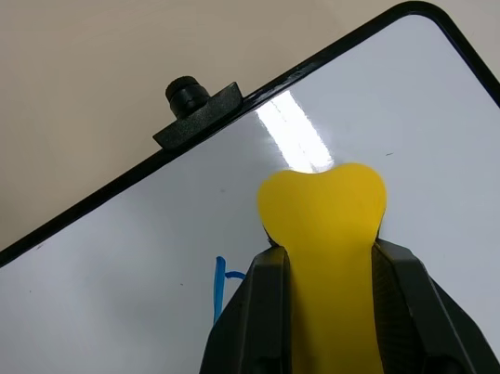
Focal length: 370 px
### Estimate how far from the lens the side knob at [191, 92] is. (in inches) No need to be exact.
Approx. 4 inches.

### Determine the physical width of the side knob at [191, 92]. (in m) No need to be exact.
Approx. 0.01 meters.

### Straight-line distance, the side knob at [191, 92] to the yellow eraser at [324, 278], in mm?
Approx. 66 millimeters.

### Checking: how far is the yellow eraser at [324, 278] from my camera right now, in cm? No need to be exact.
Approx. 10 centimeters.

